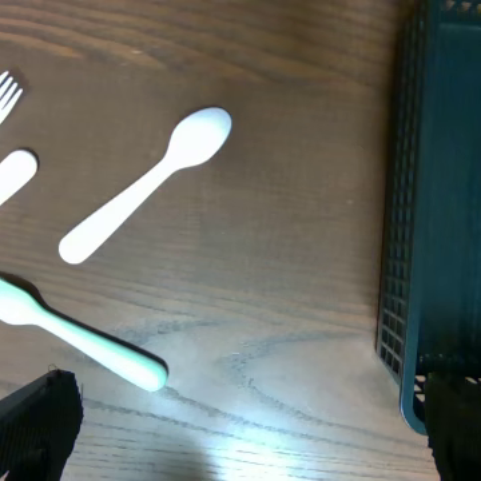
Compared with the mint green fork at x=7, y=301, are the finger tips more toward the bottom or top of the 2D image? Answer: Bottom.
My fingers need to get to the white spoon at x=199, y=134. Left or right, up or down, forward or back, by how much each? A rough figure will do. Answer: 3 centimeters to the left, then 0 centimeters up, then 25 centimeters forward.
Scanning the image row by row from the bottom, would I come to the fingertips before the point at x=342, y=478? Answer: No.
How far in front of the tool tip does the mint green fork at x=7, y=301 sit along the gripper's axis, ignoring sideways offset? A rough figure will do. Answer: 19 centimeters.
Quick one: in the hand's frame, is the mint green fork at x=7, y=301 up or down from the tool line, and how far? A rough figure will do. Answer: 10 centimeters down.
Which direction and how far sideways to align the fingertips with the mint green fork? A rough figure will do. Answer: 17 centimeters to the left.
